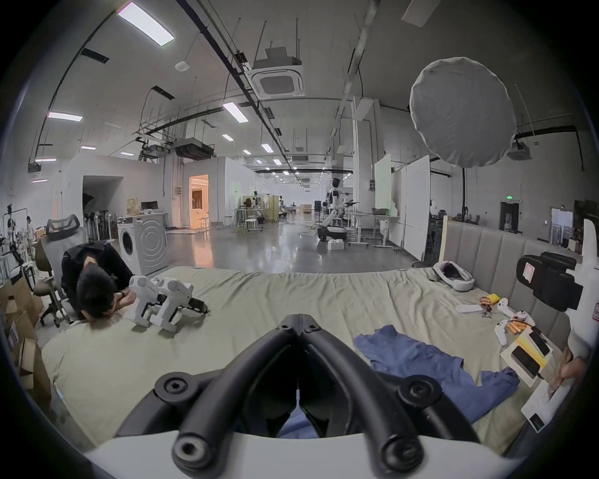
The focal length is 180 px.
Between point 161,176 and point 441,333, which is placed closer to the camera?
point 441,333

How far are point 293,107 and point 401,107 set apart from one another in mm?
4122

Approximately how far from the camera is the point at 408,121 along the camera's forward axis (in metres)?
5.139

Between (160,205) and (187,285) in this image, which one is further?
(160,205)

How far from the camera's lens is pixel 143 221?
1.748 m

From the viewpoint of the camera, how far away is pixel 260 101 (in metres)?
4.026

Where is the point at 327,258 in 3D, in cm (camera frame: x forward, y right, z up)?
(304.1, 49.1, -32.3)

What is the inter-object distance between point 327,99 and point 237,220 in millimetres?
5655

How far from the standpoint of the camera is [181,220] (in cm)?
641.1

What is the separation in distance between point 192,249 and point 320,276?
3.701 metres

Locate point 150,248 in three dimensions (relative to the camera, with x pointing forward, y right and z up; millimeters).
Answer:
(1894, -2055, -110)

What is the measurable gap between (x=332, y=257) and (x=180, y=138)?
23.204 ft

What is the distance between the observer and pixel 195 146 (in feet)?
17.035

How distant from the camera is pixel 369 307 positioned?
0.654m

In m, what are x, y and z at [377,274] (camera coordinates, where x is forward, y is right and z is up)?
(1.006, 0.481, -0.208)

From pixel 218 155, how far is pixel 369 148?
20.272 feet

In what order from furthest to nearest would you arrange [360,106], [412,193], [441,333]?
[360,106] > [412,193] > [441,333]

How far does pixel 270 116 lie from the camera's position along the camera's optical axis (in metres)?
6.037

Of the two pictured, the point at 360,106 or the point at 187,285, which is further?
the point at 360,106

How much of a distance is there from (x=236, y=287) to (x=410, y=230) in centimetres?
325.8

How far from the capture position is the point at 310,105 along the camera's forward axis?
5.325 metres

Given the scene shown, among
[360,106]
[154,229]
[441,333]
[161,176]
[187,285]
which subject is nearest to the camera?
[441,333]

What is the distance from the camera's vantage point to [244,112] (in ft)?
13.834
